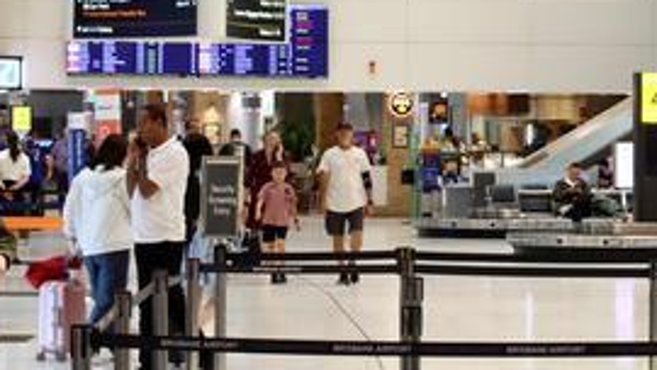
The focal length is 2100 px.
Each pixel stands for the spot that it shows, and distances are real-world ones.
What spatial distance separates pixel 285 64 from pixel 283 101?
982cm

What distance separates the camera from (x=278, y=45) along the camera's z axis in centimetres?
3666

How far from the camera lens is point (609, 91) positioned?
128 ft

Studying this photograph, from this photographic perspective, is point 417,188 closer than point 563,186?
No

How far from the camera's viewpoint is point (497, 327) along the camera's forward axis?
17.7 metres

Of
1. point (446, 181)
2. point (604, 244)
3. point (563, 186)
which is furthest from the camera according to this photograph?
point (446, 181)

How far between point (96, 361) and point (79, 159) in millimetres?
13550

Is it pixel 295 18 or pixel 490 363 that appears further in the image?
pixel 295 18

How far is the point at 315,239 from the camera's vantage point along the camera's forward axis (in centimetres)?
3336

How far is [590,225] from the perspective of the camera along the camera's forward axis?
27.3 metres

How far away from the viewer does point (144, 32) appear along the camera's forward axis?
3597 centimetres

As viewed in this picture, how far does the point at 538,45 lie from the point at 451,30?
64.9 inches

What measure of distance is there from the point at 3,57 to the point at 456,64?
8231mm

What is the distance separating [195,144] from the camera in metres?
17.1

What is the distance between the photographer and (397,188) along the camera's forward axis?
4388 cm

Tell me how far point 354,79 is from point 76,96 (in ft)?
23.8

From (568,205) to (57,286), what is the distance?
54.9 feet

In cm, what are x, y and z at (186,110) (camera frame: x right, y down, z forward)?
(-291, -152, 4310)

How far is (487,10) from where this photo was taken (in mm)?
38612

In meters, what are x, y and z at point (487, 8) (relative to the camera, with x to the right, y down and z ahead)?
(2.95, -3.26, 38.64)

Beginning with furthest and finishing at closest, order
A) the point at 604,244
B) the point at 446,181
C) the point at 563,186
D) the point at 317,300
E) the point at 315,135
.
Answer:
the point at 315,135, the point at 446,181, the point at 563,186, the point at 604,244, the point at 317,300

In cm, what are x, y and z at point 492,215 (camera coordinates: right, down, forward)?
(263, 49, 3355)

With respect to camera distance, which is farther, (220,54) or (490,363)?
(220,54)
